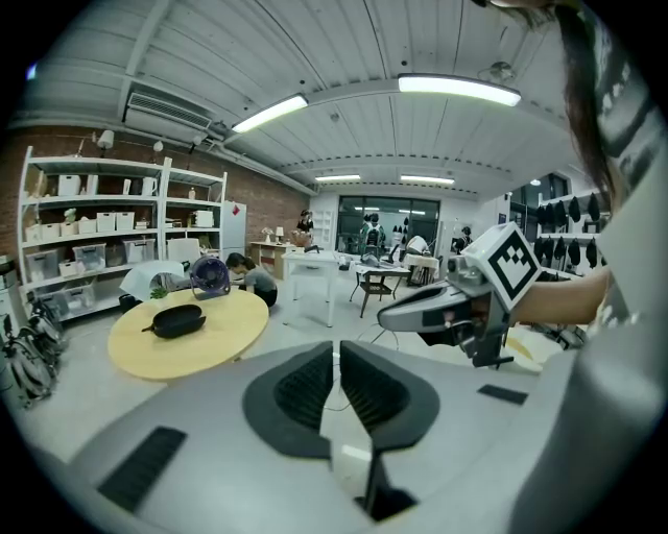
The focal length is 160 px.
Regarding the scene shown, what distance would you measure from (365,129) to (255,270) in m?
2.774

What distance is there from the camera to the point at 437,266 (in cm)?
318.3

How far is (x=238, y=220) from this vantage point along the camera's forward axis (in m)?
2.606

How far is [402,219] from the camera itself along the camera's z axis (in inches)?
186.27

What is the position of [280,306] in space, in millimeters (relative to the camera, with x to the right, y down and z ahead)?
(-768, 571, 2093)

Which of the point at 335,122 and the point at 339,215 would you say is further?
the point at 339,215

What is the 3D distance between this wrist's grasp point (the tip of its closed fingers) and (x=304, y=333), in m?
1.633

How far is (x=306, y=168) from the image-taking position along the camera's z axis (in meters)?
3.599

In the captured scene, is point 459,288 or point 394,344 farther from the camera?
point 394,344

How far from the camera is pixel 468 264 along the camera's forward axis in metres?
0.158

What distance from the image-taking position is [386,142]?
2.408 m

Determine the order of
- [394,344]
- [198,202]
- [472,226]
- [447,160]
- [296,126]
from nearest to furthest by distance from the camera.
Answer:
[394,344] < [198,202] < [296,126] < [447,160] < [472,226]

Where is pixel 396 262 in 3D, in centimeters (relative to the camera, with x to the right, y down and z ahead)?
(180.1, -8.9, 449.3)

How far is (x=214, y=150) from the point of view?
2.077 metres

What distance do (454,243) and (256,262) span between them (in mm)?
5503

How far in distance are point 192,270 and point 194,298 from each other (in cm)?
12.6

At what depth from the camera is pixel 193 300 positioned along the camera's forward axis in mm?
527

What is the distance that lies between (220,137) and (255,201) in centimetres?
170.1

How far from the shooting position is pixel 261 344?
1298 mm

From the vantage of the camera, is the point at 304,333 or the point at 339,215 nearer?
the point at 304,333

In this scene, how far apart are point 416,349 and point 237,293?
164.8 centimetres

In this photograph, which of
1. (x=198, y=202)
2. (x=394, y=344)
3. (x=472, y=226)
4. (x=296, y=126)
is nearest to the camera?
(x=394, y=344)

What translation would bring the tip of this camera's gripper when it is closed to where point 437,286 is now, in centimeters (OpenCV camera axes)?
(13.0, -2.5, 8.0)

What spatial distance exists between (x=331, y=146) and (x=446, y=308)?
3647mm

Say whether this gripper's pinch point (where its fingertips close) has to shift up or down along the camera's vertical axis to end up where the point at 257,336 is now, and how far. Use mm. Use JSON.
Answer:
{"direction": "down", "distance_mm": 152}

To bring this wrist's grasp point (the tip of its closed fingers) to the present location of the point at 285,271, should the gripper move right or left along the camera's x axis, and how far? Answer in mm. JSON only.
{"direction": "left", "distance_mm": 543}

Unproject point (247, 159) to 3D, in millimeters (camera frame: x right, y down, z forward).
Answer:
(-1784, -2176, 2613)
